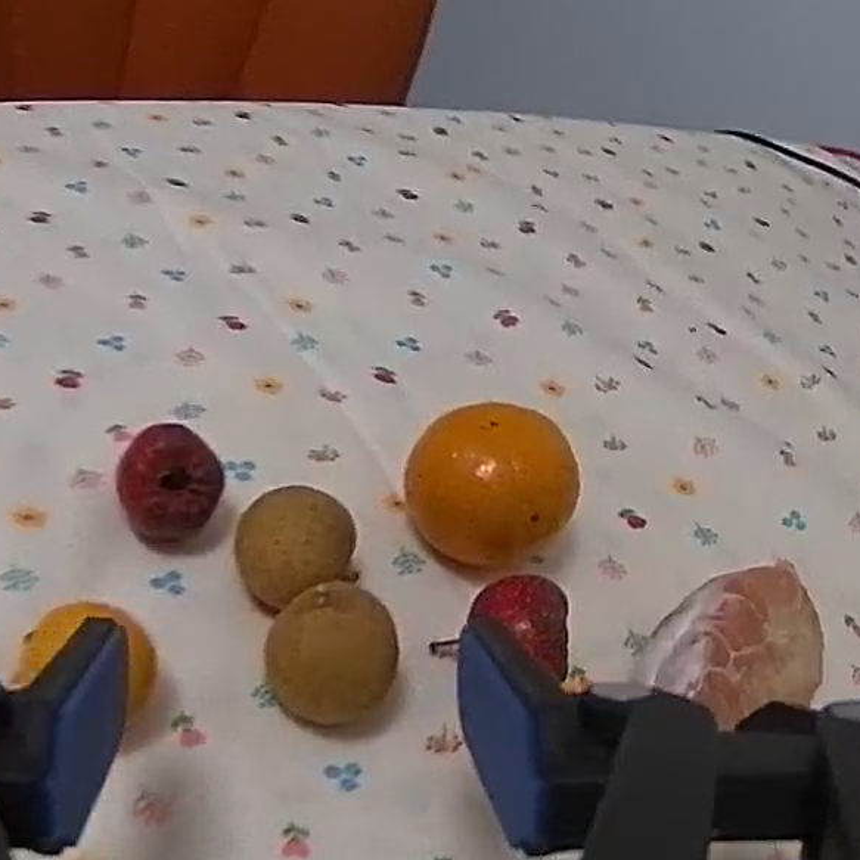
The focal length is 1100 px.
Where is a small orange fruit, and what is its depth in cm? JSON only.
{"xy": [489, 478], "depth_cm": 24.1}
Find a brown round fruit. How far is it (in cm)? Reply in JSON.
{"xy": [332, 651], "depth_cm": 20.5}
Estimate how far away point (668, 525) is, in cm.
28.4
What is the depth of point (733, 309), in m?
0.390
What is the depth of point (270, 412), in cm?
29.0
